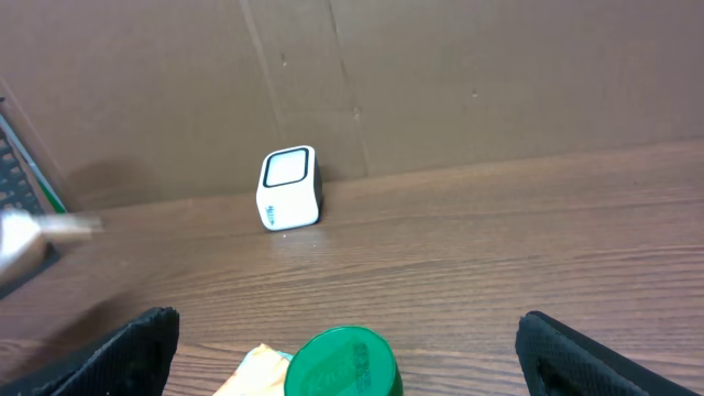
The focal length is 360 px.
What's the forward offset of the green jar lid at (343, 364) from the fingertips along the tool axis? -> 7.4 centimeters
